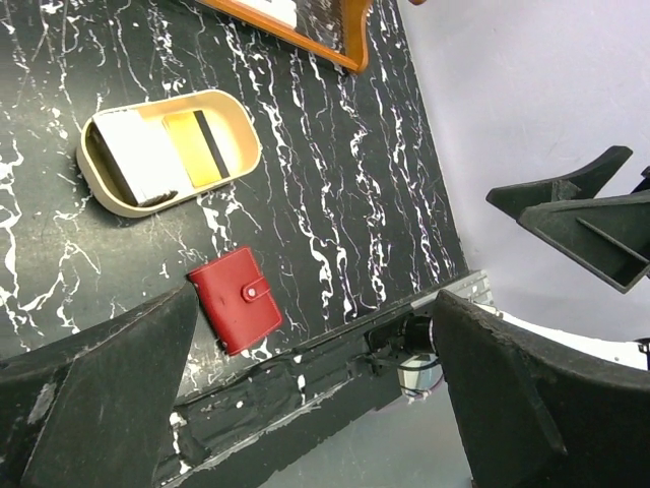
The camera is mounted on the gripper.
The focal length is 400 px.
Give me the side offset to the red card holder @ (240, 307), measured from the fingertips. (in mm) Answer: 87 millimetres to the left.
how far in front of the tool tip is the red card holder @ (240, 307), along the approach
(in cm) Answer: 15.5 centimetres.
